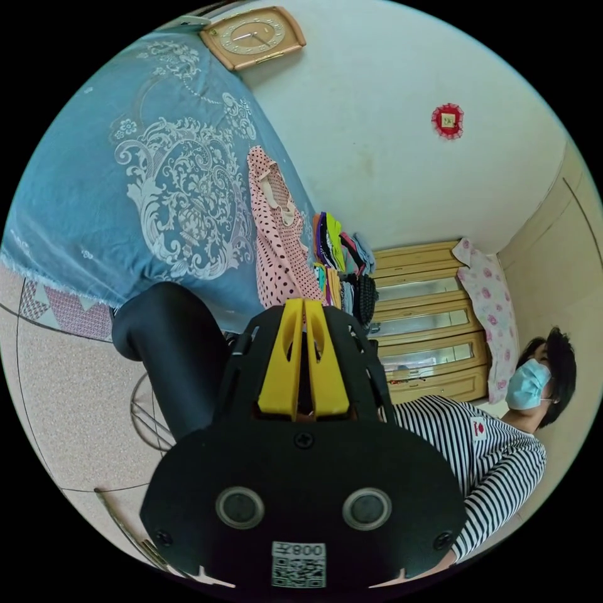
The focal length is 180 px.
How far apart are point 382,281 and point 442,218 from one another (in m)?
1.292

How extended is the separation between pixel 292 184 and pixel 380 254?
1934 mm

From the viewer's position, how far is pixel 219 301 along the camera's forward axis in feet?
1.638

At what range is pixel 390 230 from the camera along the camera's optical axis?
7.131 feet

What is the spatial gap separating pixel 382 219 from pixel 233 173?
201.3 centimetres

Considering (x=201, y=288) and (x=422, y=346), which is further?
(x=422, y=346)

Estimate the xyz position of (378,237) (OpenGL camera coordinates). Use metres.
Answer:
(1.085, 1.010, -2.343)

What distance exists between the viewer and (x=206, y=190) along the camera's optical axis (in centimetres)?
40.5

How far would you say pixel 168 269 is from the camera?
0.315 m

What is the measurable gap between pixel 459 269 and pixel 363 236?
1.602 m

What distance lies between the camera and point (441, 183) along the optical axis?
4.124 feet

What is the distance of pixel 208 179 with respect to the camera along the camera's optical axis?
15.97 inches

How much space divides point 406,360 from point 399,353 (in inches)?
5.35

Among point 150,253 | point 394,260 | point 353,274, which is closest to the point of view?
point 150,253

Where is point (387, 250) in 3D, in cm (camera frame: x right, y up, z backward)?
(132.2, 89.0, -255.9)

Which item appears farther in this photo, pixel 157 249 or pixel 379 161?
pixel 379 161

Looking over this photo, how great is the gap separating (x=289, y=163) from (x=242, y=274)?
46.97 inches

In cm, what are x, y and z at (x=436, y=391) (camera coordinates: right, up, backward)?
(181.6, -116.0, -185.8)

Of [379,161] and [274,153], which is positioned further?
[379,161]

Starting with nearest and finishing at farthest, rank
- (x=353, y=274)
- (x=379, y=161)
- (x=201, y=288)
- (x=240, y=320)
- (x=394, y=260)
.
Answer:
1. (x=201, y=288)
2. (x=240, y=320)
3. (x=379, y=161)
4. (x=353, y=274)
5. (x=394, y=260)

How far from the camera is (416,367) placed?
6.818ft

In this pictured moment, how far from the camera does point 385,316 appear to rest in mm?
2393

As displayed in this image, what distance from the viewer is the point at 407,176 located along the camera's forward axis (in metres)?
1.283
